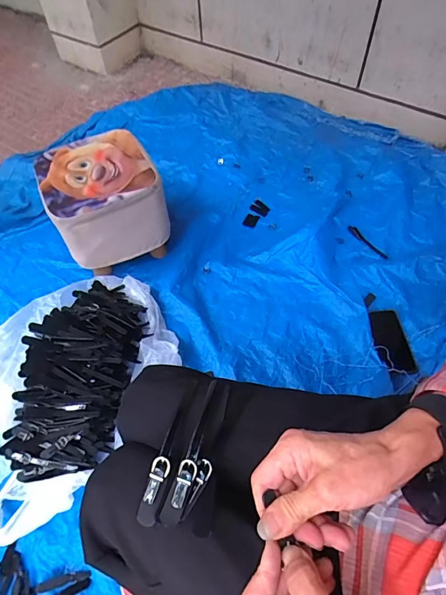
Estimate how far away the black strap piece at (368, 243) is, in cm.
105.6
